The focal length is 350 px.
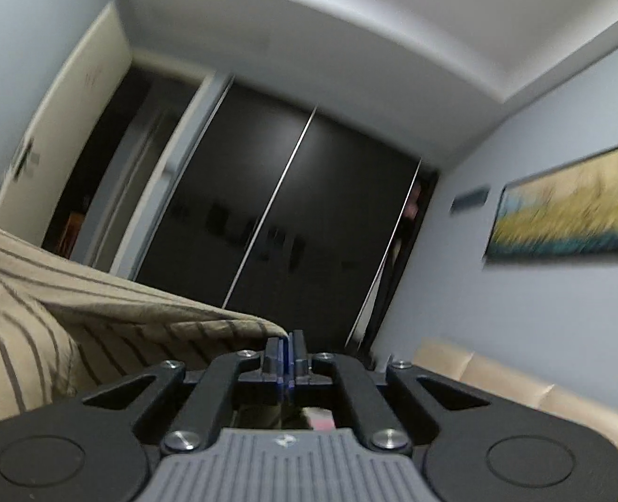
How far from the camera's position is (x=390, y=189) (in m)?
2.417

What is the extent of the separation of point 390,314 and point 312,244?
2.233 ft

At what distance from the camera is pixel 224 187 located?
2293 millimetres

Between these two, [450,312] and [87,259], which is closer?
[450,312]

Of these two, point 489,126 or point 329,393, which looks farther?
point 489,126

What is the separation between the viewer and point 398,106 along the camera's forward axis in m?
2.130

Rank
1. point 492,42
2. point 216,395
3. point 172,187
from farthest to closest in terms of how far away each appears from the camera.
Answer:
point 172,187 → point 492,42 → point 216,395

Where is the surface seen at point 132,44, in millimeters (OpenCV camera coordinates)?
(-1399, -1679, 2206)

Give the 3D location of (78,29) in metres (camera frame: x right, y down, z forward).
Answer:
(-1.413, -1.397, 1.502)

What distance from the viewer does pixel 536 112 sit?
149.7 cm

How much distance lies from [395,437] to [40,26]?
2270 mm

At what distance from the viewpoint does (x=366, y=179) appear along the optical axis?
2.408 meters

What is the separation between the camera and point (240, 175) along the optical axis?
231.3cm

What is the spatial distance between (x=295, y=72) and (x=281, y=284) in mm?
1434

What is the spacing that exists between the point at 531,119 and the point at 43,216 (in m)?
3.157

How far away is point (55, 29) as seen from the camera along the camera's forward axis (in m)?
1.320

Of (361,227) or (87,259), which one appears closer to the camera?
(361,227)

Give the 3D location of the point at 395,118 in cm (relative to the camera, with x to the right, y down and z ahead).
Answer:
(60.7, -91.3, 225.5)

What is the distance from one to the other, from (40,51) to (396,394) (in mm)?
2299

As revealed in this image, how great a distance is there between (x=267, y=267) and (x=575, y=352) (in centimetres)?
181.1

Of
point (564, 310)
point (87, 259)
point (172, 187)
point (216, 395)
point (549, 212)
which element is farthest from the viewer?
point (87, 259)

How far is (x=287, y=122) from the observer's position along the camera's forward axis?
2400 mm

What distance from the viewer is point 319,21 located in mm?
1676
